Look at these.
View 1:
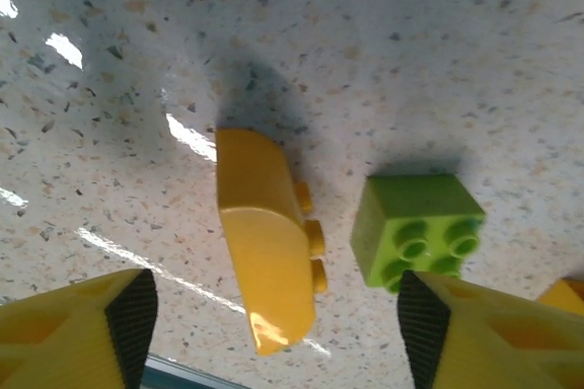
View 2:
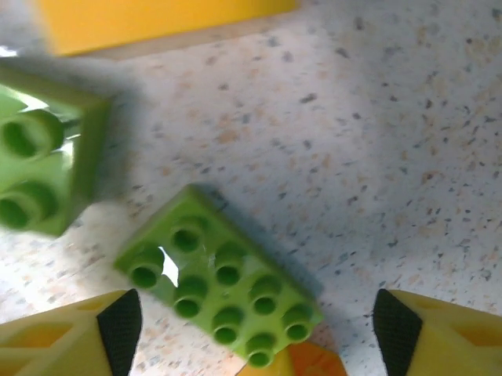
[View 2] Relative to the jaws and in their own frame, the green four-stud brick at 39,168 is five centimetres left, five centimetres up and one centimetre back.
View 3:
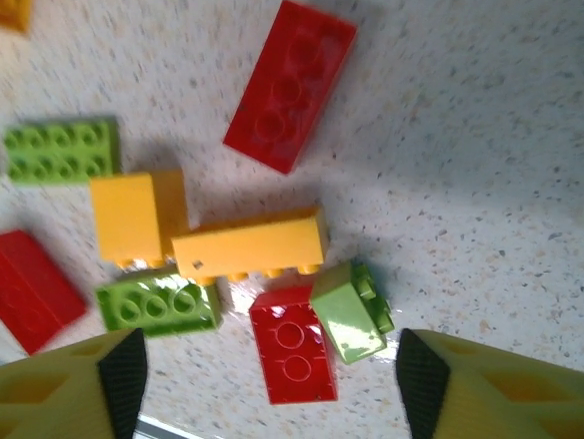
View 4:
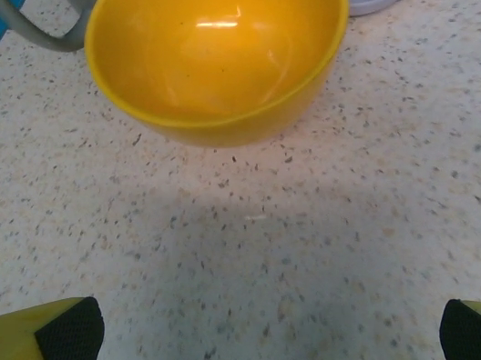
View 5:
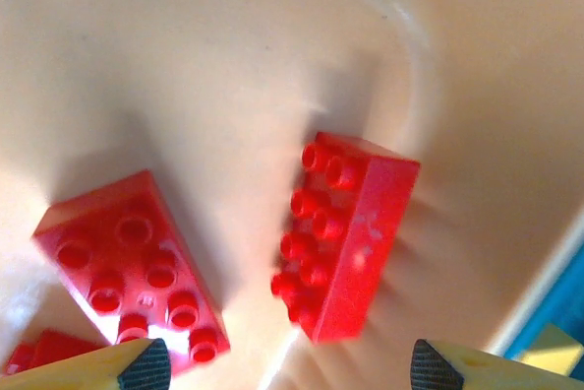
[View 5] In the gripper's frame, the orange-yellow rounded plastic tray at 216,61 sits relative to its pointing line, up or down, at six centimetres up.
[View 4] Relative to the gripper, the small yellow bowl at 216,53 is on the left.
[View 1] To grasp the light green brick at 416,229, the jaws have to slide right.
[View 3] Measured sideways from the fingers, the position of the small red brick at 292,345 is one centimetre right.
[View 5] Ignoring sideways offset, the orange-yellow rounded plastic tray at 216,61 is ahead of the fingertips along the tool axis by five centimetres.
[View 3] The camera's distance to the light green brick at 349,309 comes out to sixteen centimetres.
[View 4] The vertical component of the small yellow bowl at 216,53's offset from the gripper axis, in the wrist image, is five centimetres up.
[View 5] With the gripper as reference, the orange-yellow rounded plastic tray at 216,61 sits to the left.
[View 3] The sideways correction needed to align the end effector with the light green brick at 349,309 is three centimetres right.
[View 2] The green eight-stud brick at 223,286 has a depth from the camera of nine centimetres.
